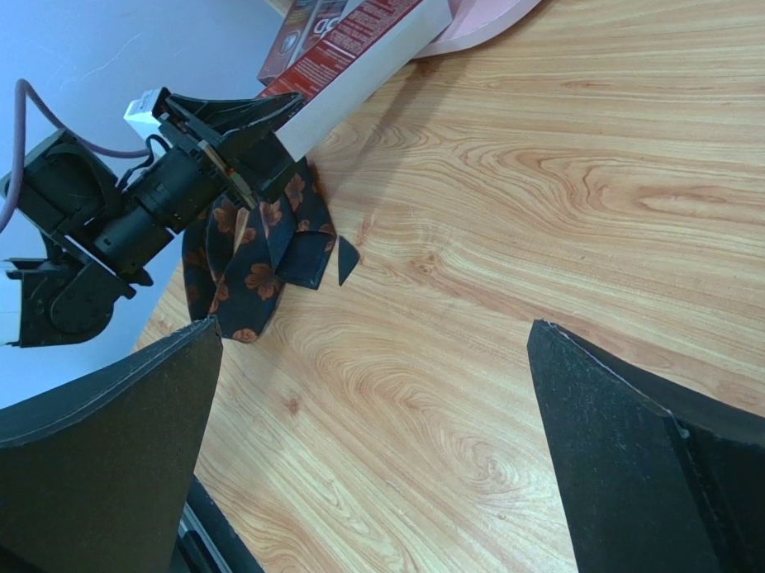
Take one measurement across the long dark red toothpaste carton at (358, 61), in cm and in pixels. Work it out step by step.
Physical size: about 7.0 cm
Edges: (330, 30), (380, 85)
Size in pixels = sqrt((380 - 330)^2 + (85 - 30)^2) = 74 px
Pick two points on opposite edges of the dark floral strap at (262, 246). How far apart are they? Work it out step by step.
Physical size: about 18.5 cm
Edges: (189, 309), (322, 197)
Size in pixels = sqrt((322 - 189)^2 + (309 - 197)^2) = 174 px
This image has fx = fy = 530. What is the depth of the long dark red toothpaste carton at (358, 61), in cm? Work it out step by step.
Depth = focal length * physical size / size in pixels = 530 * 7.0 / 74 = 50.1 cm
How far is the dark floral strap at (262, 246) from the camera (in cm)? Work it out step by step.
Depth = focal length * physical size / size in pixels = 530 * 18.5 / 174 = 56.4 cm
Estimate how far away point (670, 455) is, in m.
0.08
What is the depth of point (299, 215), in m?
0.56
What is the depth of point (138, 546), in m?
0.10
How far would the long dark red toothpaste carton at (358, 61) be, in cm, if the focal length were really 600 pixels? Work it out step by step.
Depth = focal length * physical size / size in pixels = 600 * 7.0 / 74 = 56.8 cm
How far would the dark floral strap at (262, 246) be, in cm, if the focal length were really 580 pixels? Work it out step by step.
Depth = focal length * physical size / size in pixels = 580 * 18.5 / 174 = 61.7 cm
